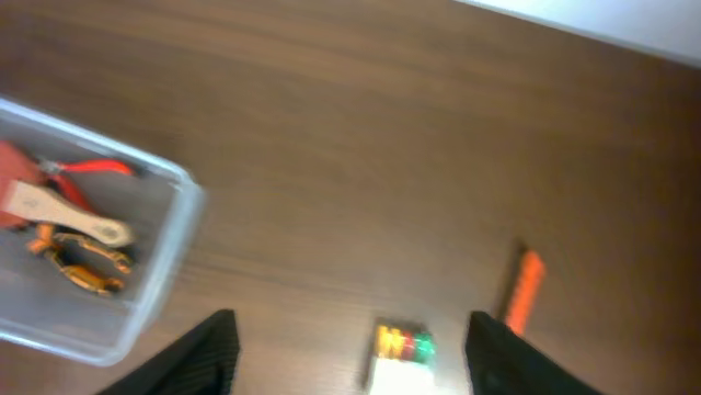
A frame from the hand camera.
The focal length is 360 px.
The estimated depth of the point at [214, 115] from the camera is 42.3 cm.
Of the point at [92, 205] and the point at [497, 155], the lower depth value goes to the point at [92, 205].
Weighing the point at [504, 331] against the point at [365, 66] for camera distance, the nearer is the point at [504, 331].
